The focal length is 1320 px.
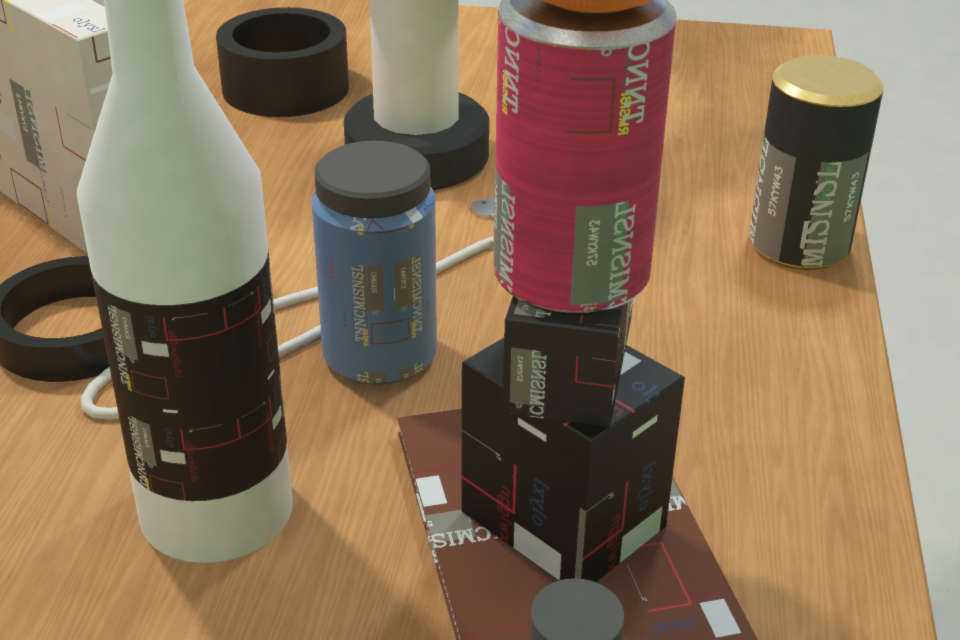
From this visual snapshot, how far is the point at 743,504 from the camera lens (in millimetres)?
670

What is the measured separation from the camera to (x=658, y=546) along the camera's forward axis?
63.0 cm

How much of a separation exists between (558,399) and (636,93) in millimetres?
138

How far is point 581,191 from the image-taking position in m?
0.50

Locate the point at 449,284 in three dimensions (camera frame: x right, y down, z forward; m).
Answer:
(-0.019, -0.022, 0.831)

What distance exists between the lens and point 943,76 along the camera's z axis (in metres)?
2.80

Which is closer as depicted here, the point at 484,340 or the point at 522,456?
the point at 522,456

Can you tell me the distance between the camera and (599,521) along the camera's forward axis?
58.6 centimetres

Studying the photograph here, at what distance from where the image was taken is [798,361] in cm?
76.9

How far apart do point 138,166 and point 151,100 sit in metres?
0.03

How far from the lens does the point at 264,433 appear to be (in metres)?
0.61

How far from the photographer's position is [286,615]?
0.61 metres

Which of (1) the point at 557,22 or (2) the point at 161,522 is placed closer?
(1) the point at 557,22

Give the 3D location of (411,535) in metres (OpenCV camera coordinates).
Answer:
(-0.034, 0.106, 0.650)

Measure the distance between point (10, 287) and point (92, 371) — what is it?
8.2 centimetres

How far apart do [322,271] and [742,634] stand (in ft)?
0.95

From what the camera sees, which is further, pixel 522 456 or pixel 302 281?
pixel 302 281
